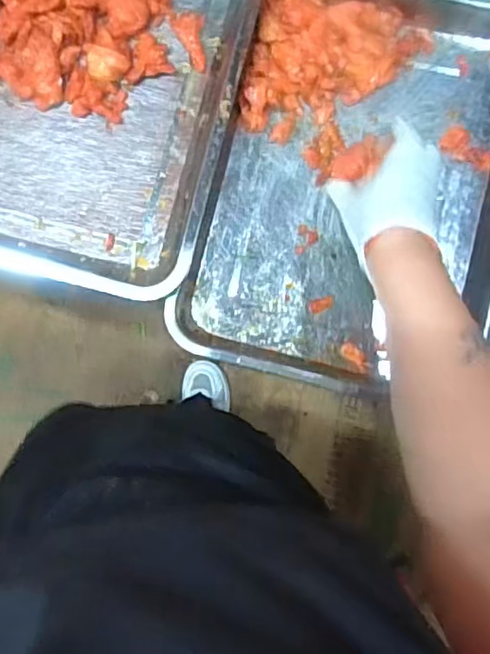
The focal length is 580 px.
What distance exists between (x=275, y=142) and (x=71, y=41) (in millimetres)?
233

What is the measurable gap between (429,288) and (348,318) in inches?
5.22

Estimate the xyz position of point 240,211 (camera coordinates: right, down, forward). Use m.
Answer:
(-0.007, -0.114, 0.576)

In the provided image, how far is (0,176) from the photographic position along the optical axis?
55.9cm

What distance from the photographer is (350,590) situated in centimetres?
23.6

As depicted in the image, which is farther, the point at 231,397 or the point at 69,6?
the point at 231,397

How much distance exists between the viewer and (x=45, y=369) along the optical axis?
135.1cm

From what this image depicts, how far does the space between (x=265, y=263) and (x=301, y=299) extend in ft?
0.16

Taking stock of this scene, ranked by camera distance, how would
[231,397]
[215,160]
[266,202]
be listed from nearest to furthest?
[215,160] → [266,202] → [231,397]

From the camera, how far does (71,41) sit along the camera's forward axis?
567 millimetres

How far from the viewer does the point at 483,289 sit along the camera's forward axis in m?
0.59

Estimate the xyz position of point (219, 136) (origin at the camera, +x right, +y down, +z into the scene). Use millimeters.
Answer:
(-25, -174, 527)

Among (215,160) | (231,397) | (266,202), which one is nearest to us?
(215,160)

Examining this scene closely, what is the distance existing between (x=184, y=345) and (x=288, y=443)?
907 mm

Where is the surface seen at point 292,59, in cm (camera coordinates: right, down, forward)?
(4.4, -26.5, 58.0)

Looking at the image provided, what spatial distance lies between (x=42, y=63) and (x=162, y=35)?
4.96 inches

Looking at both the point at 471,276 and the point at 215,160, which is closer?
the point at 215,160

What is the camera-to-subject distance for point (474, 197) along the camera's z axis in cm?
59.3

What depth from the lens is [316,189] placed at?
0.59m

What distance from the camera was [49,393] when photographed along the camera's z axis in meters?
1.34

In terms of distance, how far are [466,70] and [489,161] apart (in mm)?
95

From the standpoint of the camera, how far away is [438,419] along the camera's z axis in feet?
1.34
